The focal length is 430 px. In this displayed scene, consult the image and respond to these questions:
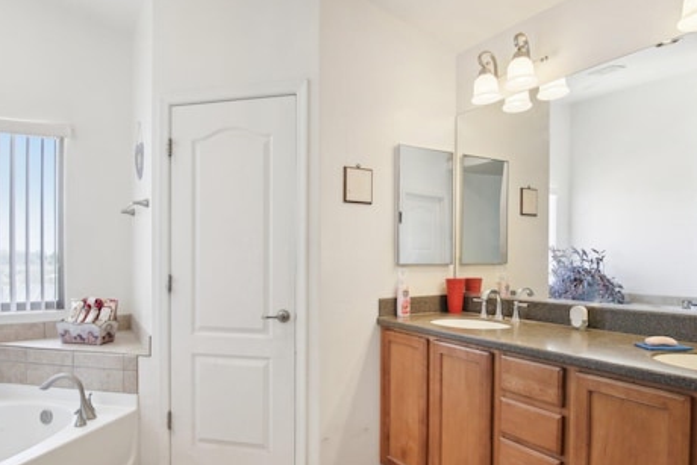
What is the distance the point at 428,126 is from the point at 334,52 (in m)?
0.72

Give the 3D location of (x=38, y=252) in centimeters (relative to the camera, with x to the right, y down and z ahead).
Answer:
(-204, 13, 280)

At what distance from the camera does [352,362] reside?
7.33 ft

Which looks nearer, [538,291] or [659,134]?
[659,134]

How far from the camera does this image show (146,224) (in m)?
2.47

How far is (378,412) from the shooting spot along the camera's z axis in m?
2.31

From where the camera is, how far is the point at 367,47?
2367 mm

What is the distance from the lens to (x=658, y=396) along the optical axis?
1.21m

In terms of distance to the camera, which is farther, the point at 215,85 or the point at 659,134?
the point at 215,85

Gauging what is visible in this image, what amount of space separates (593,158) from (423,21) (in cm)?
120

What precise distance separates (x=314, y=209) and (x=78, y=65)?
6.82 ft

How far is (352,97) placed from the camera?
2.30 meters

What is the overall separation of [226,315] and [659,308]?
1998mm

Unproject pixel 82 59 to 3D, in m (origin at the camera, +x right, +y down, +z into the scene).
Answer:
(-1.80, -1.16, 2.95)

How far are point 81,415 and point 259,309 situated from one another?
1.01 m

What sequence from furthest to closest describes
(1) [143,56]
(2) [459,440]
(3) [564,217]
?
(1) [143,56] → (3) [564,217] → (2) [459,440]

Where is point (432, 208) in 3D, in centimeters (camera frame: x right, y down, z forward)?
(50, -14, 259)

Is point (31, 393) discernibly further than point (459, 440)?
Yes

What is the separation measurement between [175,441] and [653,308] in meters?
2.40

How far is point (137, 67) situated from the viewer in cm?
293

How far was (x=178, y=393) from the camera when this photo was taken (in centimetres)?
223

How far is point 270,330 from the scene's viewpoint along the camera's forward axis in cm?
218

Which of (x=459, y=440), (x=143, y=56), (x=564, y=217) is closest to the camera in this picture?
(x=459, y=440)
